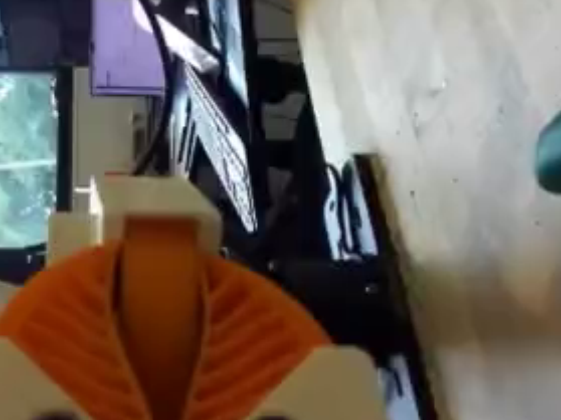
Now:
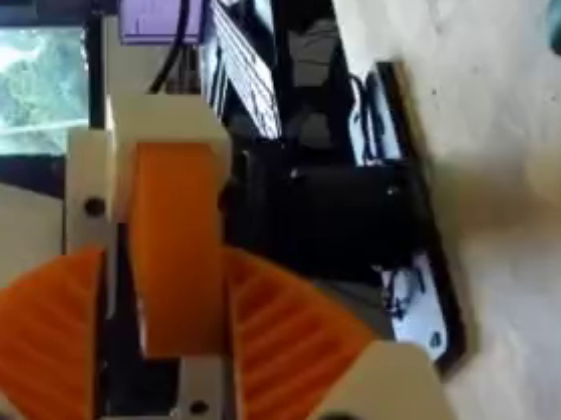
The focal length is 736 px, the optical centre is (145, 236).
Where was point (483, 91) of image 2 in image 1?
[463, 200]
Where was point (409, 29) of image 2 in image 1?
[386, 125]
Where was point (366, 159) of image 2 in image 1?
[342, 251]
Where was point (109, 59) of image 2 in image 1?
[79, 108]
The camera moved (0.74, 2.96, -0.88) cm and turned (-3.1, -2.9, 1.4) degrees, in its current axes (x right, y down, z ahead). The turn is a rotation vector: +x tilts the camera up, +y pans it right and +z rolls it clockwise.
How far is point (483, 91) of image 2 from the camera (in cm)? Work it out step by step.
In image 1: (463, 200)
Lens distortion: small
Without the rotation = (463, 200) rotated by (3.1, 2.9, -1.4) degrees = (508, 150)
Disparity in y = 150 - 91 = 59 px
Pixels from centre = 150 - 236 = -86 px
Depth = (focal length · move down - pixels from centre · move ahead) / disparity = (736 · 2.96 - (-86) · (-0.88)) / 59 = (2178.56 - 75.68) / 59 = 2102.88 / 59 = 35.6 cm
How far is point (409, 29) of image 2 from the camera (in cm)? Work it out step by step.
In image 1: (386, 125)
Lens distortion: small
Without the rotation = (386, 125) rotated by (3.1, 2.9, -1.4) degrees = (427, 75)
Disparity in y = 75 - 29 = 46 px
Pixels from centre = 75 - 236 = -161 px
Depth = (focal length · move down - pixels from centre · move ahead) / disparity = (736 · 2.96 - (-161) · (-0.88)) / 46 = (2178.56 - 141.68) / 46 = 2036.88 / 46 = 44.3 cm
